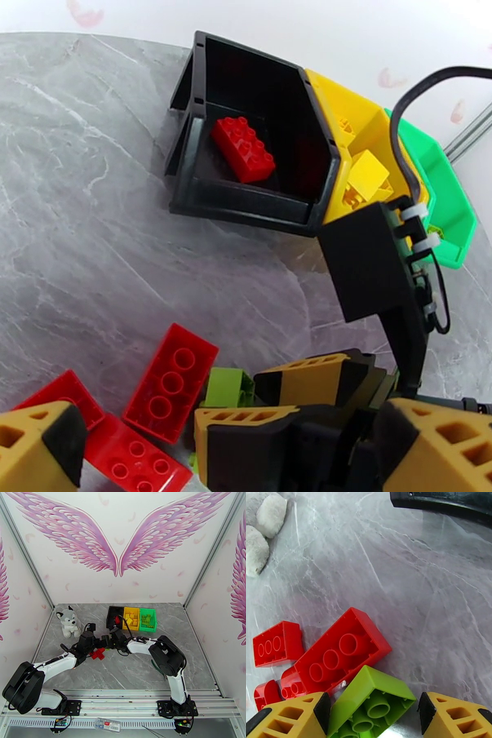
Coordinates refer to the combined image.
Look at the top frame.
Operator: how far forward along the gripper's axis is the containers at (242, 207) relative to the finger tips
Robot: I'd say 17 centimetres.
